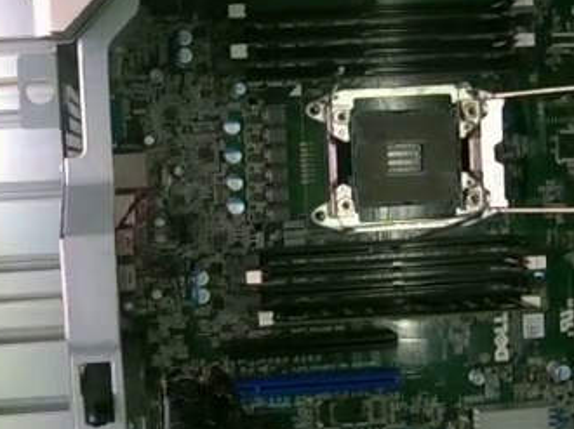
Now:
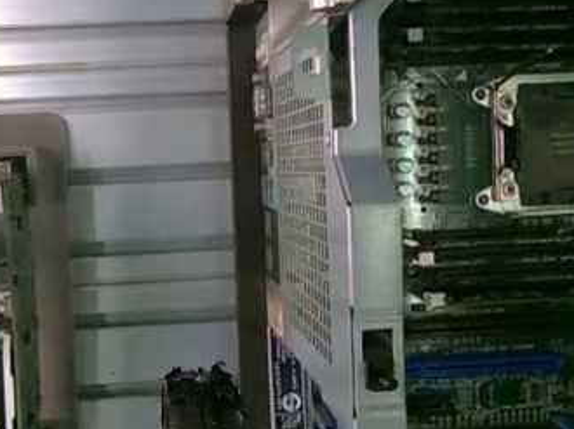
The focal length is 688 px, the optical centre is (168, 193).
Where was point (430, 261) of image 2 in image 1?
[257, 280]
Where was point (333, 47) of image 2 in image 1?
[63, 77]
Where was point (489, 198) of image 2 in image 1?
[325, 215]
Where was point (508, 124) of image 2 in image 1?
[344, 139]
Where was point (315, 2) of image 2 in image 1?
[38, 30]
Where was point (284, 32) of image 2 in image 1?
hidden
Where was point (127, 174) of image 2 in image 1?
out of view
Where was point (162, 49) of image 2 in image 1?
out of view
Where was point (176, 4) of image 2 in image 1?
[11, 21]
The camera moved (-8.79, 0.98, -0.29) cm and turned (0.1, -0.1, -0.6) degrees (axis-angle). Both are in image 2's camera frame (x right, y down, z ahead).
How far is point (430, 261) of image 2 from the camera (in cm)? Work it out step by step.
In image 1: (257, 280)
Lens distortion: small
With the camera's turn undone = (257, 280) rotated by (-0.1, 0.1, 0.6) degrees = (257, 282)
Disparity in x = 257 - 430 = -173 px
Pixels from centre = 257 - 168 = 89 px
Depth = (focal length * move right - pixels from centre * move ahead) / disparity = (688 * (-8.79) - 89 * (-0.29)) / (-173) = (-6047.52 - (-25.81)) / (-173) = -6021.71 / (-173) = 34.8 cm
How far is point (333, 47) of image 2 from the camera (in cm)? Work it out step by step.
In image 1: (63, 77)
Lens distortion: small
With the camera's turn undone = (63, 77) rotated by (-0.1, 0.1, 0.6) degrees = (65, 77)
Disparity in x = 65 - 333 = -268 px
Pixels from centre = 65 - 168 = -103 px
Depth = (focal length * move right - pixels from centre * move ahead) / disparity = (688 * (-8.79) - (-103) * (-0.29)) / (-268) = (-6047.52 - 29.87) / (-268) = -6077.39 / (-268) = 22.7 cm
